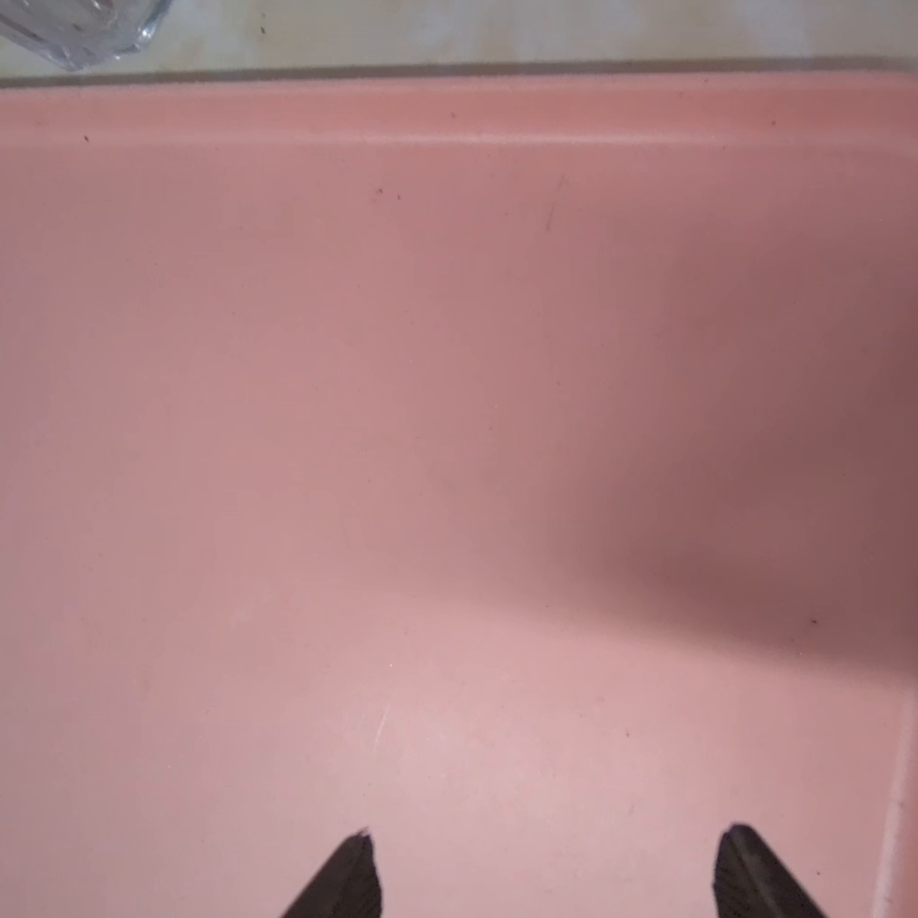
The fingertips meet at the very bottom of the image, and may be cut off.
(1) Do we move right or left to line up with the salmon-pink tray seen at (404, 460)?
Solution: Confirmed: left.
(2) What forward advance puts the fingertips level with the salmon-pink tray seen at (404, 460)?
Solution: Estimated 9.4 cm.
